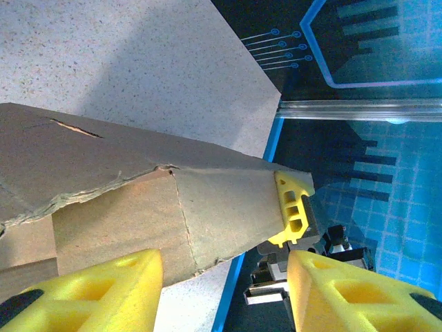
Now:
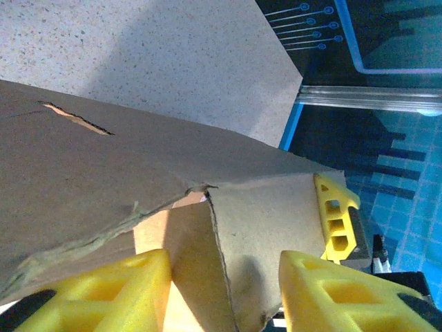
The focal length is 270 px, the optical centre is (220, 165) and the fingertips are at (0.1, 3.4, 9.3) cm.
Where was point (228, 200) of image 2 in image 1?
[188, 178]
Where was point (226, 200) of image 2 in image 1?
[186, 178]
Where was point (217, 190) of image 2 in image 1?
[178, 170]
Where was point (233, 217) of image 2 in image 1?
[191, 189]
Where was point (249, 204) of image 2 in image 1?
[206, 183]
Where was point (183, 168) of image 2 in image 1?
[155, 157]
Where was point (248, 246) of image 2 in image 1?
[205, 211]
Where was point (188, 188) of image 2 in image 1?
[156, 166]
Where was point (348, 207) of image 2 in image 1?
[301, 196]
